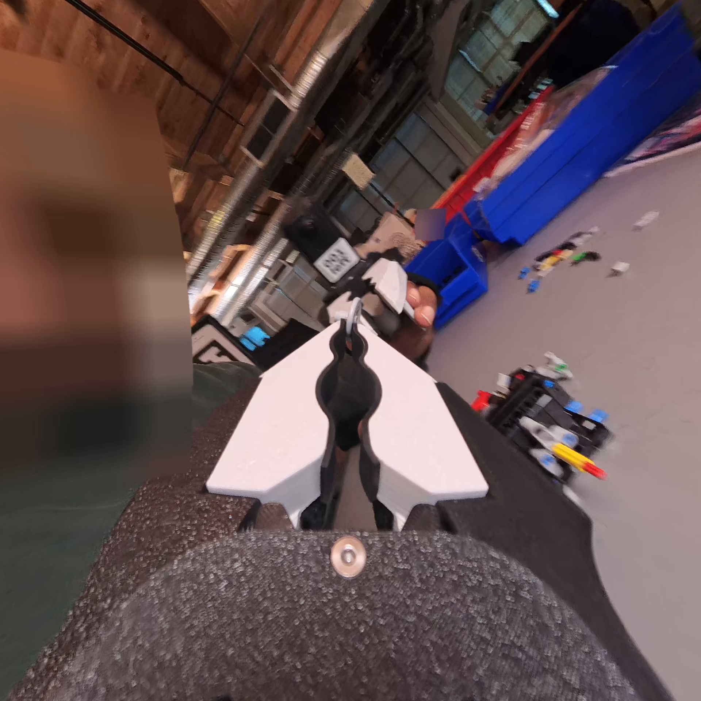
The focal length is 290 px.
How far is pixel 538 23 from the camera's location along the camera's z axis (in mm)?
4772

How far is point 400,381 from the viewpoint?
0.095 meters

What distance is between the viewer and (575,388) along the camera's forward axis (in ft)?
0.667

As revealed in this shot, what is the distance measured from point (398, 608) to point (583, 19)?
3.800 m

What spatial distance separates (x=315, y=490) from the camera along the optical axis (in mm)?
73

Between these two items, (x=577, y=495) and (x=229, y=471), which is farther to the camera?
(x=577, y=495)

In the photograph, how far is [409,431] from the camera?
0.077 metres

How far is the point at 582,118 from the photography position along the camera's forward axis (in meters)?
0.401

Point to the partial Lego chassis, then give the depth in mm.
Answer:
[546, 421], 162 mm

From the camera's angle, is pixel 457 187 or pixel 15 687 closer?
pixel 15 687

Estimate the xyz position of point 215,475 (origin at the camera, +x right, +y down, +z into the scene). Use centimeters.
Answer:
(-3.0, 2.8, 6.6)

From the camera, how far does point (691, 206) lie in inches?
9.47

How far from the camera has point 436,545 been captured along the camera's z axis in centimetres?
5.1

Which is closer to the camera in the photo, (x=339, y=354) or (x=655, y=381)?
(x=339, y=354)

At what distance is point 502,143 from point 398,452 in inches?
36.30

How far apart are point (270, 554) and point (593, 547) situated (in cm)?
15.9

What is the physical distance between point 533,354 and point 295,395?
0.254 meters

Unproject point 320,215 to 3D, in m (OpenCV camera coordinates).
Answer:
(-0.028, -0.127, 0.277)
